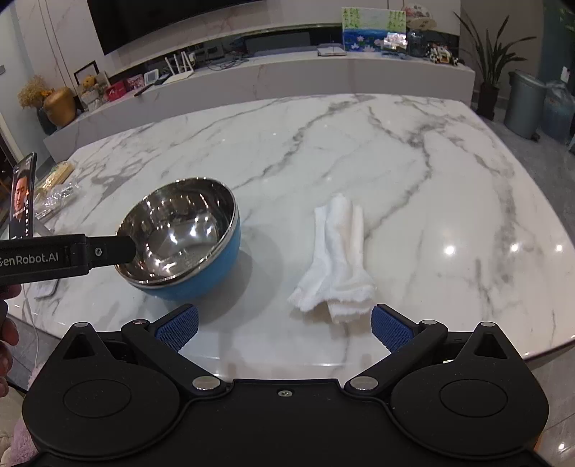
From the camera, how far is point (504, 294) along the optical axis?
0.647 feet

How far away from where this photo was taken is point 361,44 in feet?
3.906

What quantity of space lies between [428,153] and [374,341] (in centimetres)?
29.6

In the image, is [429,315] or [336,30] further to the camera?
[336,30]

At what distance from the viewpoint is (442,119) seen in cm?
42.0

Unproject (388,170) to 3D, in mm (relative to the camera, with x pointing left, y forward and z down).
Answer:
(-136, 332, -96)

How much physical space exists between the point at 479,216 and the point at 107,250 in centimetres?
36.5

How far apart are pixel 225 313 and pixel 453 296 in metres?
0.210

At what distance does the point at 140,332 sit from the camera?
7.7cm

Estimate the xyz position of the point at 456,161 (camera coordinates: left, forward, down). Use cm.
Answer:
(-25.6, 33.2, -12.2)

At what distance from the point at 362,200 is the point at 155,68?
1.852 metres

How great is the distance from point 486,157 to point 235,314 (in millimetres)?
436

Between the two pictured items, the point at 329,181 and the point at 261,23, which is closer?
the point at 329,181

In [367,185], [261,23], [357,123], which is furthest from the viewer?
[261,23]

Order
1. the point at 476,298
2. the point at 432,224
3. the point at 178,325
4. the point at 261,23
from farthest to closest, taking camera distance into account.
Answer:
the point at 261,23 > the point at 432,224 > the point at 476,298 > the point at 178,325

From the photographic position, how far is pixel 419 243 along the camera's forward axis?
0.252 m

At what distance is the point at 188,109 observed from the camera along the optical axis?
139.6cm

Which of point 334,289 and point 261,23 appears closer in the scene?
point 334,289

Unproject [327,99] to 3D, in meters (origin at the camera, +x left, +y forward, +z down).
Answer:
(-0.086, 0.509, -0.303)

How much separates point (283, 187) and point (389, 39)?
1.412 metres

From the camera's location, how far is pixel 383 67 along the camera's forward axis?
3.663ft

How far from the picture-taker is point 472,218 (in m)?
0.261

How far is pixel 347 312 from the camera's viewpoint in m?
0.188
